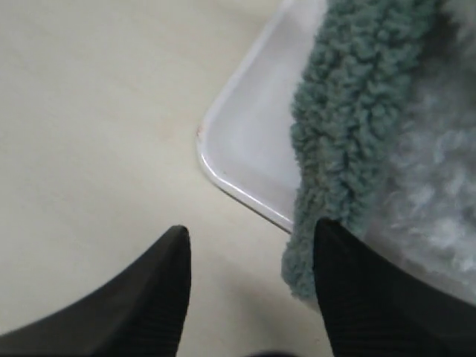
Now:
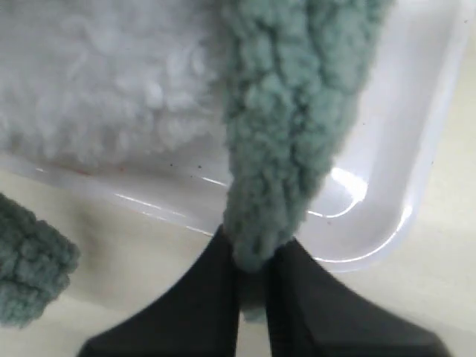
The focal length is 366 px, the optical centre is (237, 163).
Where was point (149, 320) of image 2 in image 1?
on the gripper
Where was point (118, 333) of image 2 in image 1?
on the gripper
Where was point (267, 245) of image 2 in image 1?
moved
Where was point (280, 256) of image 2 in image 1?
on the gripper
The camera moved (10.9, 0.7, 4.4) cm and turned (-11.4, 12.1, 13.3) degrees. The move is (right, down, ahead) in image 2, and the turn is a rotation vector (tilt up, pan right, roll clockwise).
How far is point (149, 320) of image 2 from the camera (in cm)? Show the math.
In image 1: it moves with the camera, so can't triangulate
Depth by eye ≈ 6.3 cm
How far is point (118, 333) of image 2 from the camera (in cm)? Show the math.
In image 1: it moves with the camera, so can't triangulate
Depth by eye ≈ 5.9 cm
